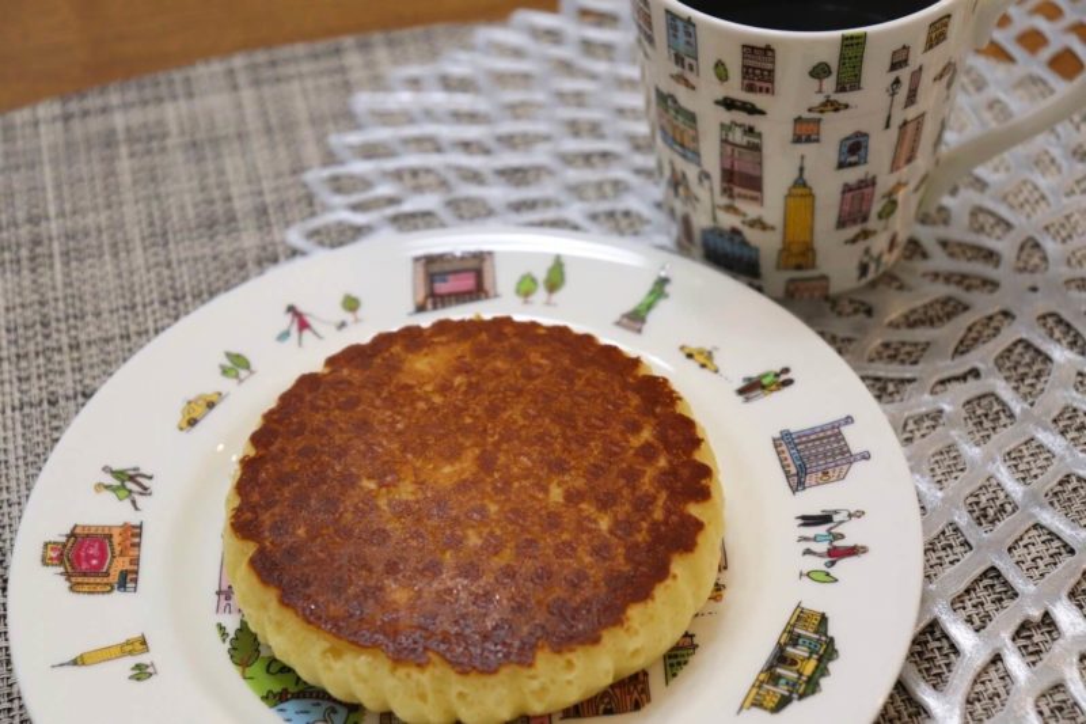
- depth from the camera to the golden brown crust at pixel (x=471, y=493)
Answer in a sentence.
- The distance from the camera to the golden brown crust at pixel (x=471, y=493) is 0.395 m.
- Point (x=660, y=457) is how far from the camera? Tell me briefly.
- The scene depth at point (x=660, y=457) is 0.406 m.
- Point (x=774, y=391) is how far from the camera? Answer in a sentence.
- The estimated depth of point (x=774, y=391) from the camera is 0.438 m.
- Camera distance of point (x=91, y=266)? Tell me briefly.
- Along the camera's viewing axis, point (x=91, y=266) is 0.520 m out.
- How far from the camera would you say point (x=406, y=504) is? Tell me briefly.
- Point (x=406, y=504) lies at roughly 0.395 m from the camera.
